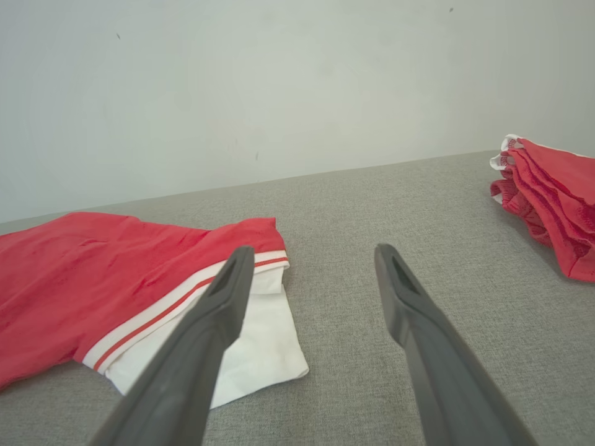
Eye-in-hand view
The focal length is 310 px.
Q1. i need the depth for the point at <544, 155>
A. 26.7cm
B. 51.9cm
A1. A

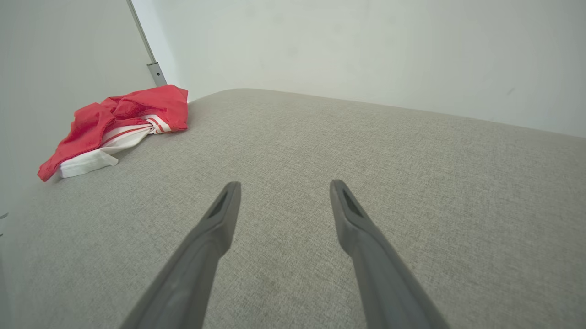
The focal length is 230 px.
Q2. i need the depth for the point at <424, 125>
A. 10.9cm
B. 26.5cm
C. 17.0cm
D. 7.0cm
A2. B

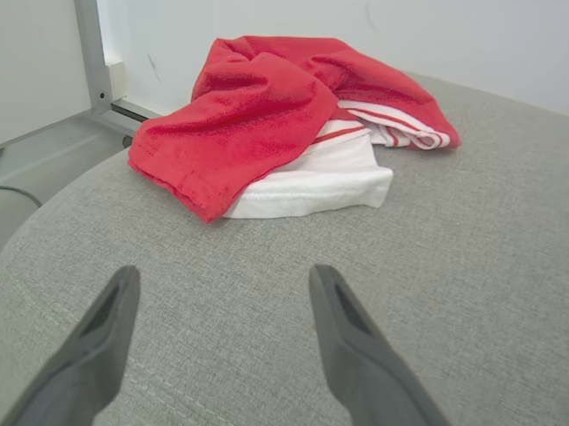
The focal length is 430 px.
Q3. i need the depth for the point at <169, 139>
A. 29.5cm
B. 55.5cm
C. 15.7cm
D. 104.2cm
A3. A

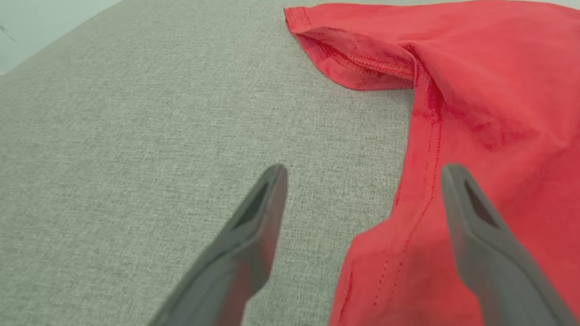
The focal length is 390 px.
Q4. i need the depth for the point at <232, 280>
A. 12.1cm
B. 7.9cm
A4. B

